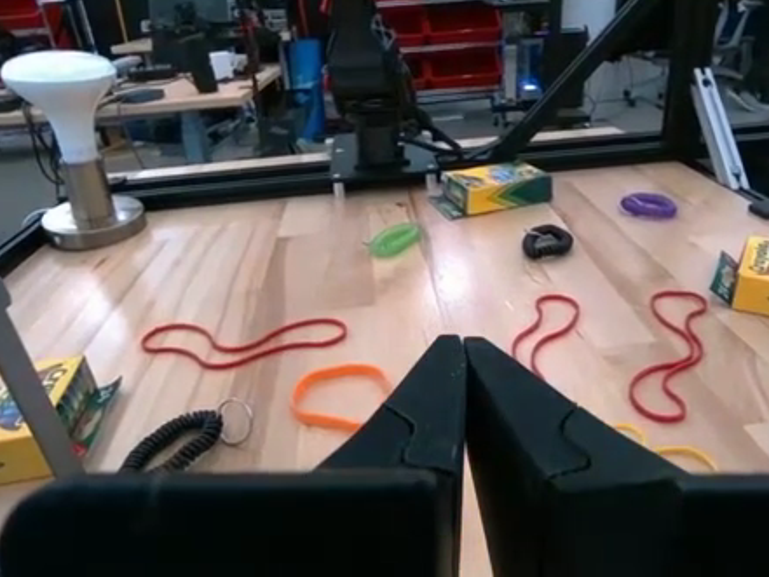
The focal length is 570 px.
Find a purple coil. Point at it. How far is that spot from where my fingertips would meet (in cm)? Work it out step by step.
Where the fingertips would meet: at (464, 367), depth: about 11.0 cm
Purple coil: at (646, 204), depth: about 54.9 cm
Forward = object depth - fingertip depth = 54.9 - 11.0 = 43.9 cm
Right of the fingertips: about 21.8 cm
Down from the fingertips: about -8.1 cm
Straight-line distance = sqrt(forward^2 + right^2 + down^2) = sqrt(43.9^2 + 21.8^2 + (-8.1)^2) = 49.7 cm
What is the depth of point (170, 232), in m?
0.59
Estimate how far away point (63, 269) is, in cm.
52.5
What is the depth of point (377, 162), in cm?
66.1
